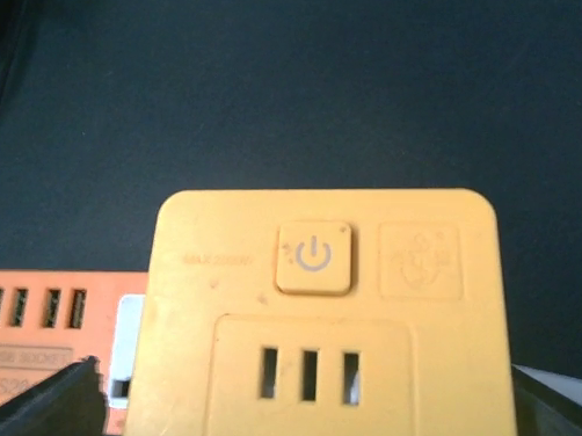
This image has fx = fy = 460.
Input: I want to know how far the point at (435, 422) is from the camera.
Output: It's roughly 2.6 in from the lens.
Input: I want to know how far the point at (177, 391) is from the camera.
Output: It's roughly 2.8 in from the lens.
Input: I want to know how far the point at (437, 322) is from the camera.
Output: It's roughly 2.7 in from the lens.
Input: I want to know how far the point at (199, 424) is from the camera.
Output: It's roughly 2.7 in from the lens.
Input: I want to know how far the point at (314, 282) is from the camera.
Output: It's roughly 2.9 in from the lens.
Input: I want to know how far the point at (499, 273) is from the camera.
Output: It's roughly 2.8 in from the lens.
